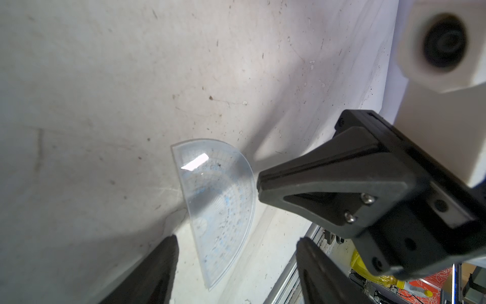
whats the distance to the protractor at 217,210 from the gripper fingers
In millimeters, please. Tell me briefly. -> The protractor at 217,210 lies roughly 29 millimeters from the fingertips.
